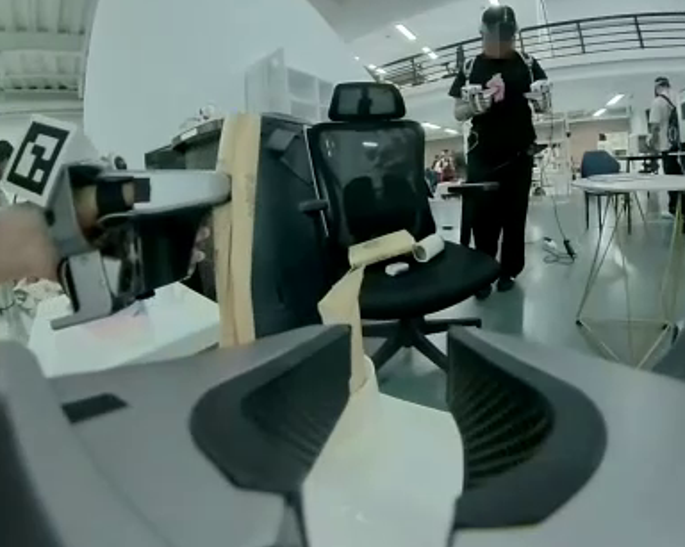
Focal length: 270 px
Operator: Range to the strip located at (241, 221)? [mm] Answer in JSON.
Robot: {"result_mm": 222}
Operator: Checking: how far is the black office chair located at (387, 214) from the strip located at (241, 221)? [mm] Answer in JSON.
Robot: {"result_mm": 938}
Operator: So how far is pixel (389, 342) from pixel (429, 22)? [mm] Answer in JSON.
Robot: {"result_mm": 7146}
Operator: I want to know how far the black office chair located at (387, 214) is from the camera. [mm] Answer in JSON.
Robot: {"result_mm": 1096}
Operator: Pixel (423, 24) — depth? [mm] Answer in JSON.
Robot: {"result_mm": 4406}
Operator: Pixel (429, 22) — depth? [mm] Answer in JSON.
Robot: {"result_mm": 4306}
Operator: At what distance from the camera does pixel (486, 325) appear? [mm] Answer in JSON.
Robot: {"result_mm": 1184}
